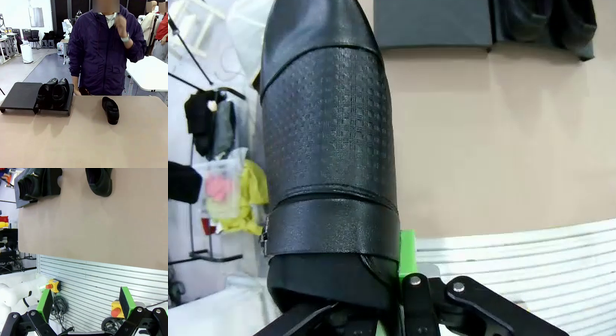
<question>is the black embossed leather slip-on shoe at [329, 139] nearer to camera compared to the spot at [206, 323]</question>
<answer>yep</answer>
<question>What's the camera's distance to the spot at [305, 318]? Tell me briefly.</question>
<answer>The depth is 8.9 centimeters.</answer>
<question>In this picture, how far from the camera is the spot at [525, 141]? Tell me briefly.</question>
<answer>I'd say 46.7 centimeters.</answer>
